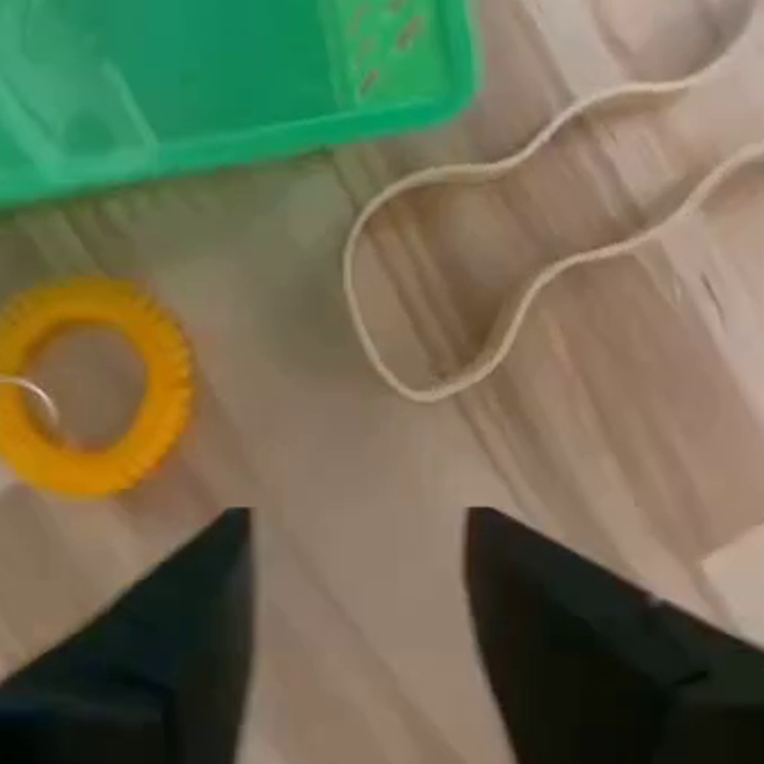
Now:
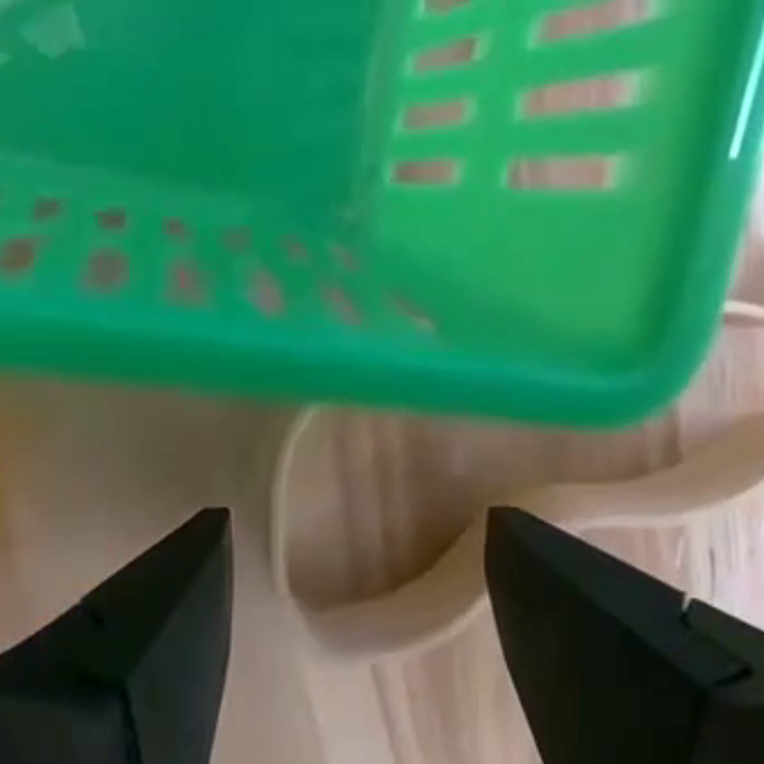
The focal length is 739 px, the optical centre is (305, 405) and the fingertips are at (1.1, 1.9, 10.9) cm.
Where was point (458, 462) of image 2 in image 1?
[477, 272]
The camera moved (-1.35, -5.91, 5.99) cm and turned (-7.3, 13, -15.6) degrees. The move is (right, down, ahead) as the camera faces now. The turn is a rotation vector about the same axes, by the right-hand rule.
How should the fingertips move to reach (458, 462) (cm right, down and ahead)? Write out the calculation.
Match in image 1: (477, 272)
Lens distortion: small
With the camera's turn undone = (477, 272) rotated by (7.3, -13, 15.6) degrees = (352, 208)
Disparity in y = 208 - 462 = -254 px
Pixels from centre = 208 - 405 = -197 px
Depth = (focal length * move down - pixels from centre * move ahead) / disparity = (739 * (-5.91) - (-197) * 5.99) / (-254) = (-4367.49 - (-1180.03)) / (-254) = -3187.46 / (-254) = 12.5 cm
Right of the camera = (x - centre x) * depth / focal length = (458 - 305) * 12.5 / 739 = 2.6 cm
Down from the camera = (y - centre y) * depth / focal length = (462 - 405) * 12.5 / 739 = 1.0 cm
Offset = (right, down, depth) - fingertips = (2.6, 1.0, 12.5) - (1.1, 1.9, 10.9) = (1.5, -0.9, 1.6) cm
Is that point where the fingertips would close? no
